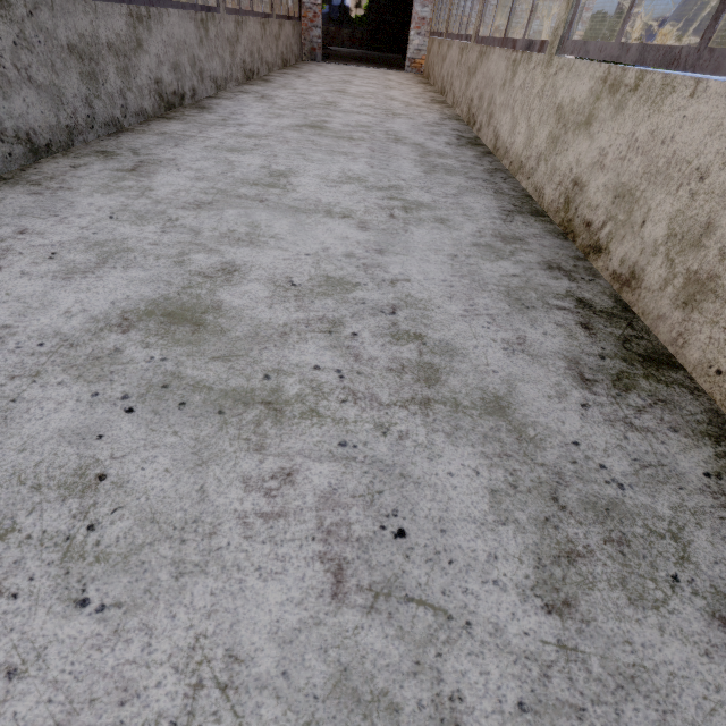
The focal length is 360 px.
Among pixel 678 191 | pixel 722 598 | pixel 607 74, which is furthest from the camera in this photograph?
pixel 607 74

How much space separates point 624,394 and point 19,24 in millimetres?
3786

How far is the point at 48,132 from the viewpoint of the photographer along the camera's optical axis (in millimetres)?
2453

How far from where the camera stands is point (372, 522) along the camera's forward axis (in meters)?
0.83

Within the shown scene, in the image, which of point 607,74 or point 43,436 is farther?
point 607,74

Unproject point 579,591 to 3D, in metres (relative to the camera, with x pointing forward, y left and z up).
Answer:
(0.77, -0.46, -0.48)

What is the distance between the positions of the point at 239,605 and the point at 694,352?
1.66 m

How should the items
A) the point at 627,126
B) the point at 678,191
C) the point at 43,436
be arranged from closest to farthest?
the point at 43,436, the point at 678,191, the point at 627,126

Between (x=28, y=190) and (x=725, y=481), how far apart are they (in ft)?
10.9

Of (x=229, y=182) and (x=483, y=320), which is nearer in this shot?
(x=483, y=320)

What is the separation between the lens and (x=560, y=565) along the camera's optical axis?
80cm

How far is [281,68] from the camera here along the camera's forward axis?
26.6 ft

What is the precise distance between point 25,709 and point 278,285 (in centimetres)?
132

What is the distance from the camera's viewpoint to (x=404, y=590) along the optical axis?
738mm

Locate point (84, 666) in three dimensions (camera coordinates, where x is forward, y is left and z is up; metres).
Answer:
(0.61, 0.47, -0.51)

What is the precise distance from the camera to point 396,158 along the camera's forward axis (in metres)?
3.25

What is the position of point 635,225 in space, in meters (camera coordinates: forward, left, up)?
(1.68, -1.26, 0.64)

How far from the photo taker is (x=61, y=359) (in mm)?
1121

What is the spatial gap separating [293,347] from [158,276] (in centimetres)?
73

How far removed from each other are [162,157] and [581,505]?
3.28m

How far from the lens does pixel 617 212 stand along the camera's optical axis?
1.80m

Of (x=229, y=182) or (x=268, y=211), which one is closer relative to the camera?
(x=268, y=211)

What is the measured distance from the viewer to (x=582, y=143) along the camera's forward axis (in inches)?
85.0
